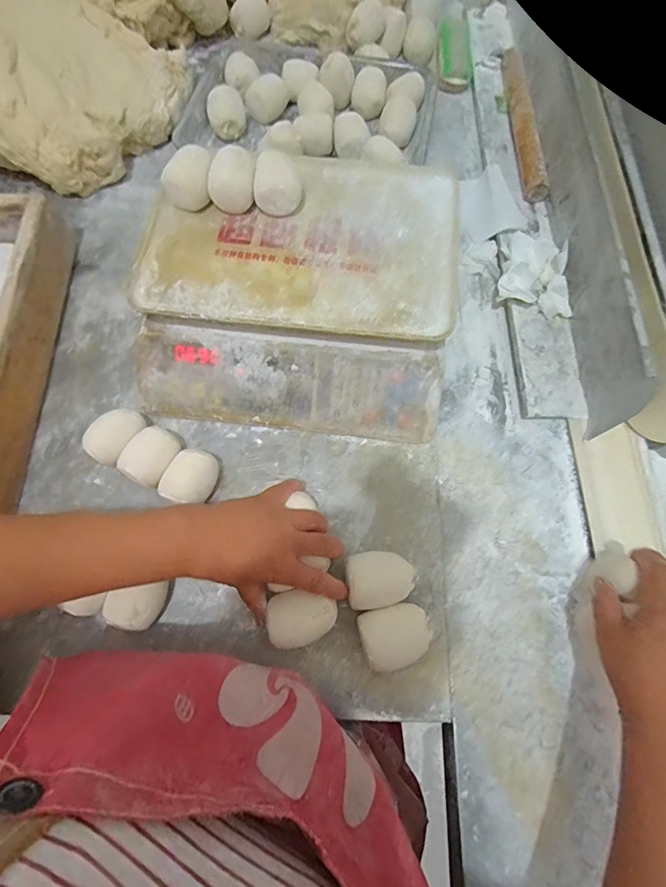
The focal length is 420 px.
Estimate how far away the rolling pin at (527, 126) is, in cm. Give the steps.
Edges: (509, 49), (538, 202)
Physical size: about 23.4 cm
Size in the image = sqrt((538 - 509)^2 + (202 - 49)^2) = 156 px
Distance from the camera = focal length * physical size / size in the image = 420 * 23.4 / 156 = 63.0 cm
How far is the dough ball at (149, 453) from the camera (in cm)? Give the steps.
Edges: (166, 430), (131, 480)
Physical size: about 6.6 cm
Size in the image = sqrt((166 - 131)^2 + (480 - 430)^2) = 61 px
Distance from the camera = focal length * physical size / size in the image = 420 * 6.6 / 61 = 45.4 cm
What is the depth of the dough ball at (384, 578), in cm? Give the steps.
Edges: (345, 580), (415, 580)
Physical size: about 6.9 cm
Size in the image = 415 - 345 = 70 px
Distance from the camera = focal length * physical size / size in the image = 420 * 6.9 / 70 = 41.4 cm
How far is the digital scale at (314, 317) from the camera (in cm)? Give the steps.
Edges: (130, 300), (455, 300)
Physical size: about 37.7 cm
Size in the image = 455 - 130 = 325 px
Distance from the camera = focal length * physical size / size in the image = 420 * 37.7 / 325 = 48.7 cm
